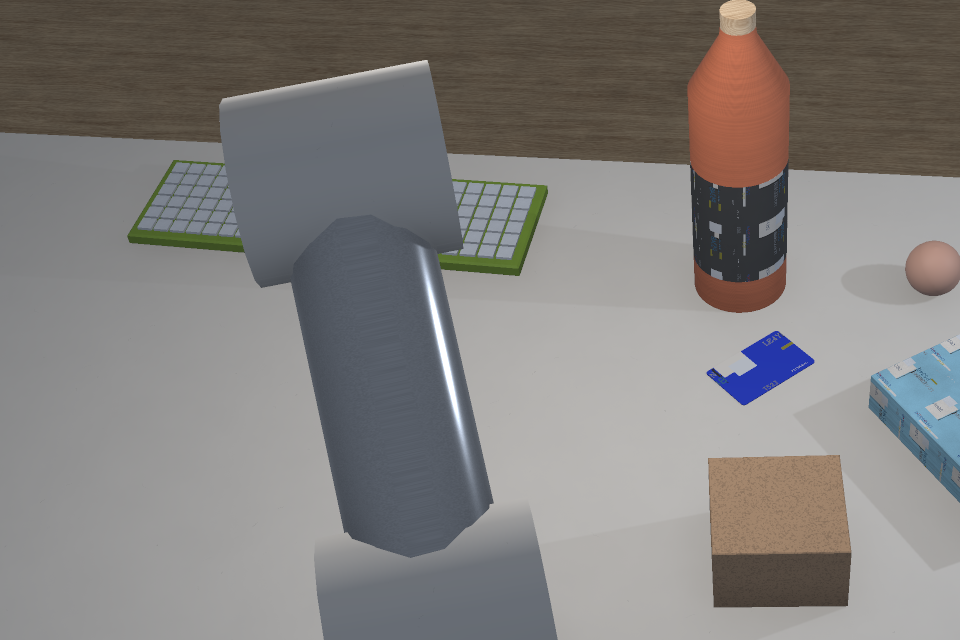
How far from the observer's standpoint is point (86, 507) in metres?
1.392

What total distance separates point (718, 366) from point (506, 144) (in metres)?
1.586

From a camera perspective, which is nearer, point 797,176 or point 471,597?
point 471,597

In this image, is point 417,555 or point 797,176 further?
point 797,176

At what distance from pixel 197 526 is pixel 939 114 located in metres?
1.940

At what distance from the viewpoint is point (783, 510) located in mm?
1205

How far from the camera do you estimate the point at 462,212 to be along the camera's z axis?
1598 mm

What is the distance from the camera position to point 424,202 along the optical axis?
706mm

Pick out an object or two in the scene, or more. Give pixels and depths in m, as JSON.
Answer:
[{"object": "ball", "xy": [933, 268], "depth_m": 1.415}, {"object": "card", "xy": [760, 367], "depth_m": 1.412}]

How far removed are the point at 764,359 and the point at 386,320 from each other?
2.565ft

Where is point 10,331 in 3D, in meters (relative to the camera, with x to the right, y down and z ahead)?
(-0.482, 0.012, 1.578)

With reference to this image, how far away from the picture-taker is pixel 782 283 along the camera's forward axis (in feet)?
4.817

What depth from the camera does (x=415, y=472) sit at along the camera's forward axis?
690mm

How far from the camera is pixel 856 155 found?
2.798 m

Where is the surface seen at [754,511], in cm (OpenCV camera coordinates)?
(21.6, 15.0, 120.7)

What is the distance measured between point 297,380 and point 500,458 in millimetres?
229

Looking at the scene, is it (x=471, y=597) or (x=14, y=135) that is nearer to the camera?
(x=471, y=597)

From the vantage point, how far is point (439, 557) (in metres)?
0.683
